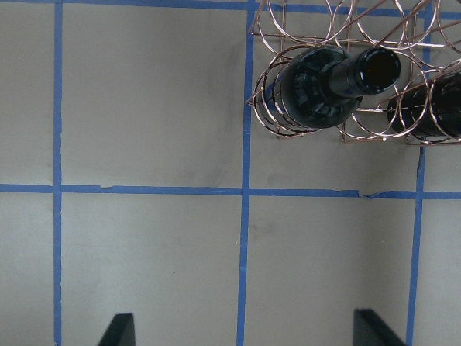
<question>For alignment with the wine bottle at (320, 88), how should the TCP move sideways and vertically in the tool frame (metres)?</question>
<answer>right: 0.071, up: 0.124</answer>
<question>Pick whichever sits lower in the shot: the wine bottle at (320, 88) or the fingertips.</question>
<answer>the fingertips</answer>
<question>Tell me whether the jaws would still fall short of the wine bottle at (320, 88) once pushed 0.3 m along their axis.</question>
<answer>no</answer>
